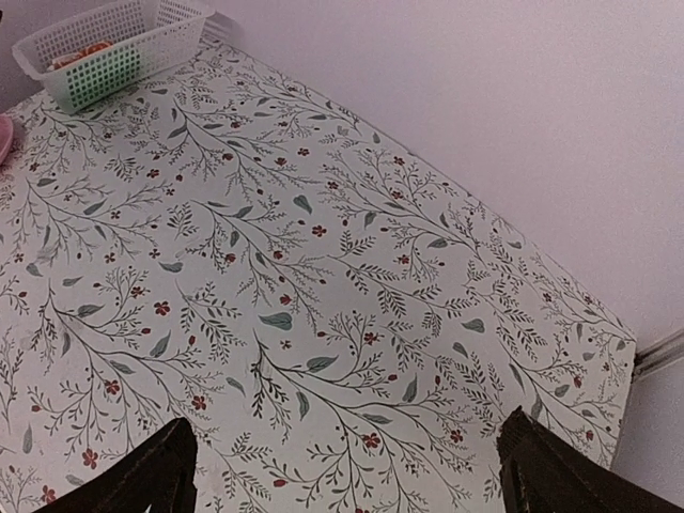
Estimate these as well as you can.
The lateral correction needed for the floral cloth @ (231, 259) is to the left.
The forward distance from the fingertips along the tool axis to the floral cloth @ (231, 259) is 28.6 cm.
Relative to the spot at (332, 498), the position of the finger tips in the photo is higher.
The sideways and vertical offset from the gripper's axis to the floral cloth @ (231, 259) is 12.3 cm left and 8.3 cm down.
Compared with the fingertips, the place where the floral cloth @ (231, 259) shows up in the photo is higher.
